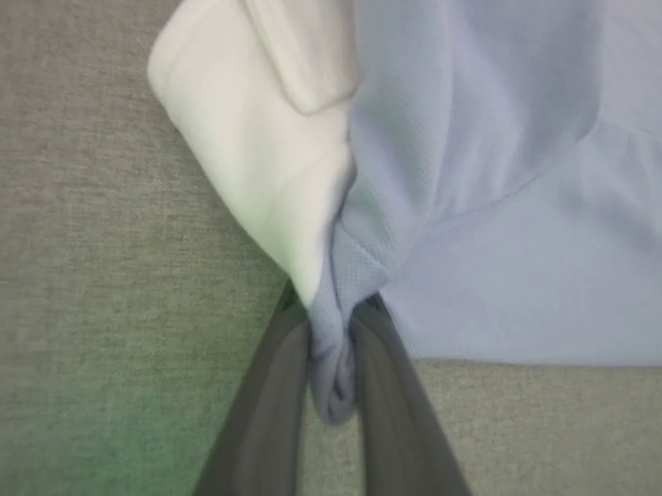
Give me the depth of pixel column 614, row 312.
approx. 13.7 centimetres
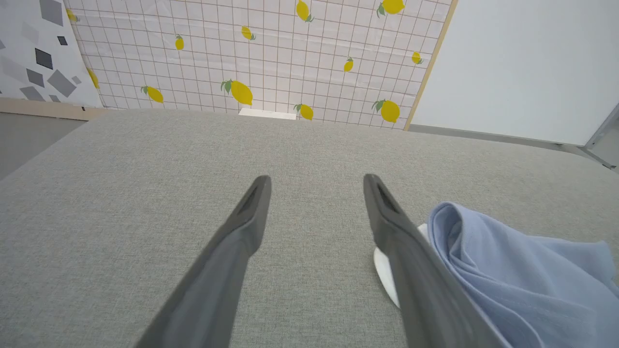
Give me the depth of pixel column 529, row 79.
approx. 101.8 centimetres
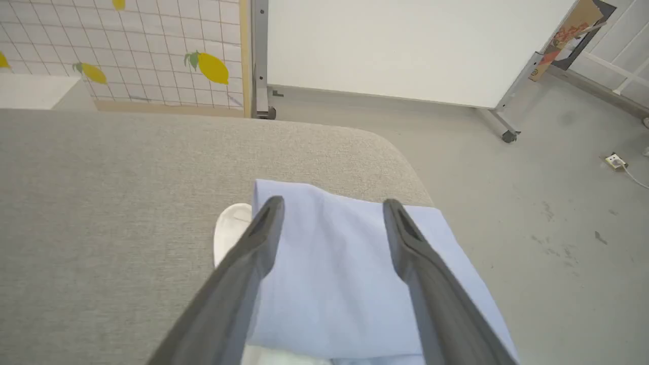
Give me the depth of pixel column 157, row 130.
approx. 30.8 centimetres
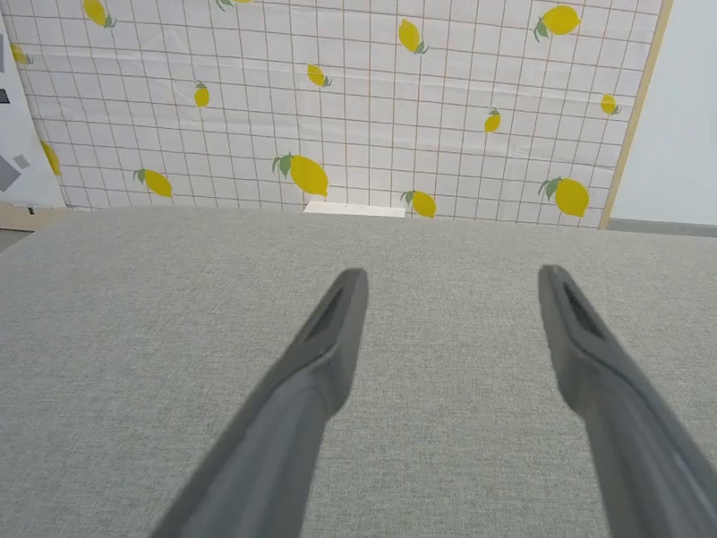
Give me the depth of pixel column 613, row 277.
approx. 35.2 centimetres
